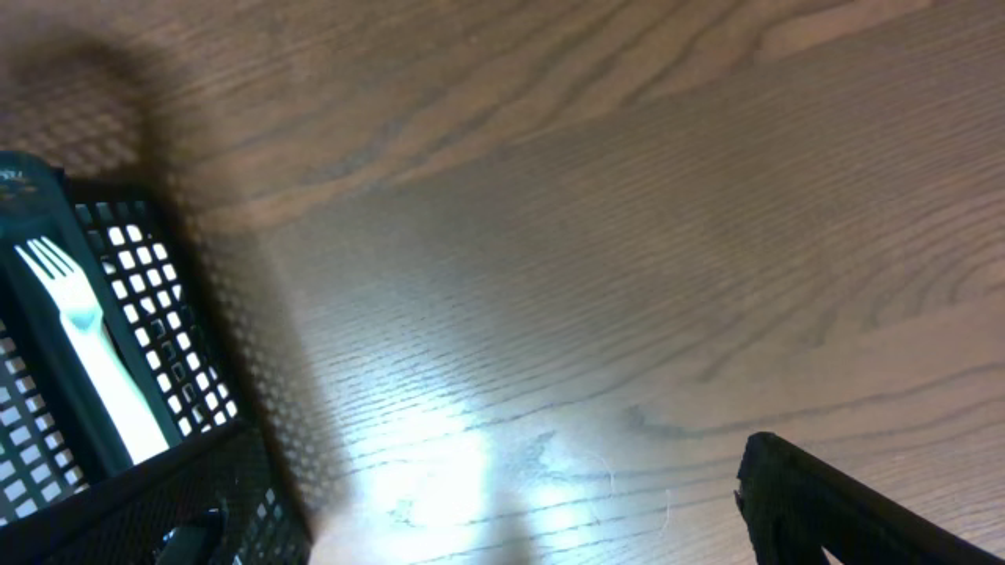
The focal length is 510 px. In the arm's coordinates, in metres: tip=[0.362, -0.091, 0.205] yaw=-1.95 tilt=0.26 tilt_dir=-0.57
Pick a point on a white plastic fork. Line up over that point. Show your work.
White plastic fork: pixel (60, 275)
Going straight down, the gripper lands at: (481, 275)
Error right in the picture ~ -0.237 m
Error up in the picture ~ 0.003 m
Picture right, in the arm's axes = (cos(yaw), sin(yaw)) = (cos(-1.95), sin(-1.95)) = (-0.370, -0.929)
Picture up, in the arm's axes = (-sin(yaw), cos(yaw)) = (0.929, -0.370)
Move = error right * picture right + error up * picture up = -0.237 * (-0.370, -0.929) + 0.003 * (0.929, -0.370) = (0.090, 0.219) m
Target = tip + move = (0.362, -0.091) + (0.090, 0.219) = (0.452, 0.128) m
Distance to move = sqrt(0.090**2 + 0.219**2) = 0.237 m
Lined up to begin with (within 0.02 m)? 0.237 >= 0.02, so no
